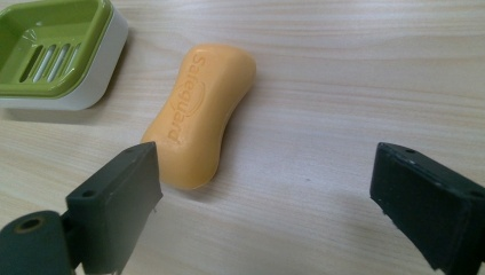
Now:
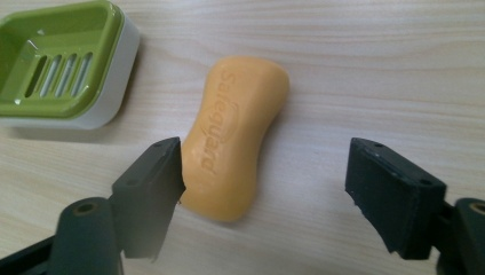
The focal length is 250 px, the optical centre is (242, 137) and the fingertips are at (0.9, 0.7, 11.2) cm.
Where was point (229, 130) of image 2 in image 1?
[195, 105]
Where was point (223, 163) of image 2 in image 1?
[187, 134]
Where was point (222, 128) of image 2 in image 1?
[189, 104]
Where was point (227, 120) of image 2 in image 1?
[193, 97]
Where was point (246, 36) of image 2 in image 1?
[225, 29]
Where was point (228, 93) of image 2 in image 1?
[197, 74]
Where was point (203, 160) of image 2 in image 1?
[169, 132]
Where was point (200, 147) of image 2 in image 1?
[169, 120]
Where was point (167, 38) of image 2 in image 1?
[154, 31]
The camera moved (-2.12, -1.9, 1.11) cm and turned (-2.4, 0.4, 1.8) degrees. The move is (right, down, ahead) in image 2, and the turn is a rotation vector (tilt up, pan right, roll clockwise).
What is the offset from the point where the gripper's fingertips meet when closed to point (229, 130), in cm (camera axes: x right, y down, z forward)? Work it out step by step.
Match in image 1: (195, 105)
Lens distortion: small
Corrected for the turn = (195, 105) rotated by (2.4, -0.4, -1.8) degrees = (192, 96)
Parallax in x = 192 - 229 = -37 px
Pixels from centre = 192 - 242 = -50 px
Depth = (focal length * move right - pixels from centre * move ahead) / parallax = (250 * (-2.12) - (-50) * 1.11) / (-37) = (-530 - (-55.5)) / (-37) = -474.5 / (-37) = 12.8 cm
Right of the camera = (x - centre x) * depth / focal length = (229 - 242) * 12.8 / 250 = -0.7 cm
Down from the camera = (y - centre y) * depth / focal length = (130 - 137) * 12.8 / 250 = -0.4 cm
From the fingertips = (right, down, depth) - fingertips = (-0.7, -0.4, 12.8) - (0.9, 0.7, 11.2) = (-1.6, -1.1, 1.6) cm
Between the fingers? no
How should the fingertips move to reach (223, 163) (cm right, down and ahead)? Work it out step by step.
Match in image 1: (187, 134)
Lens distortion: small
Corrected for the turn = (187, 134) rotated by (2.4, -0.4, -1.8) degrees = (185, 125)
Parallax in x = 185 - 223 = -38 px
Pixels from centre = 185 - 242 = -57 px
Depth = (focal length * move right - pixels from centre * move ahead) / parallax = (250 * (-2.12) - (-57) * 1.11) / (-38) = (-530 - (-63.27)) / (-38) = -466.73 / (-38) = 12.3 cm
Right of the camera = (x - centre x) * depth / focal length = (223 - 242) * 12.3 / 250 = -0.9 cm
Down from the camera = (y - centre y) * depth / focal length = (163 - 137) * 12.3 / 250 = 1.3 cm
From the fingertips = (right, down, depth) - fingertips = (-0.9, 1.3, 12.3) - (0.9, 0.7, 11.2) = (-1.8, 0.6, 1.1) cm
Between the fingers? maybe
